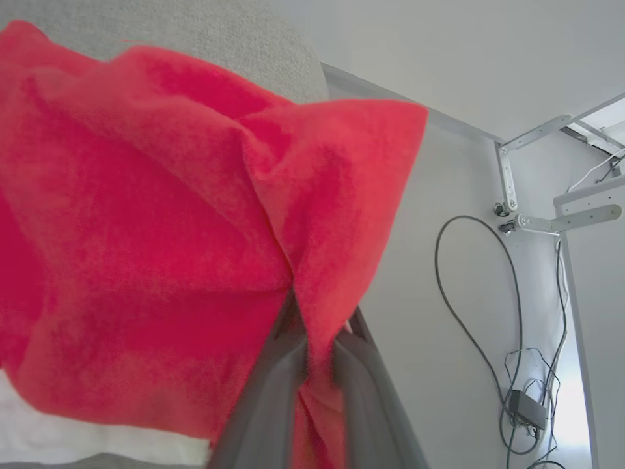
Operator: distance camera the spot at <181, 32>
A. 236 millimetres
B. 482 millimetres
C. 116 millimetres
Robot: A
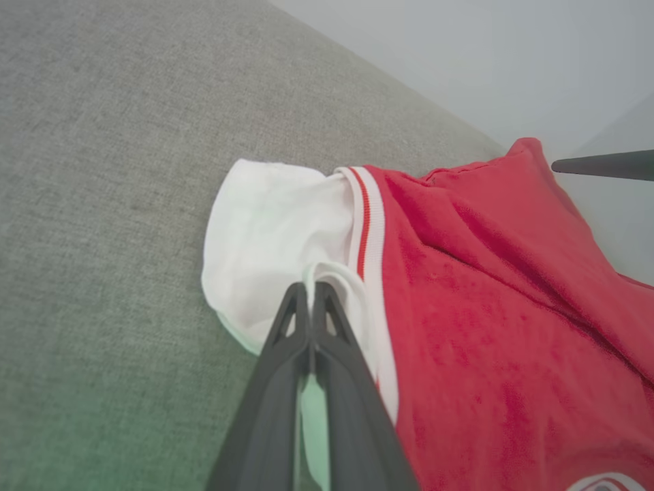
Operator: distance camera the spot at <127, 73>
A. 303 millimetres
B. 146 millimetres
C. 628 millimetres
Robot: B
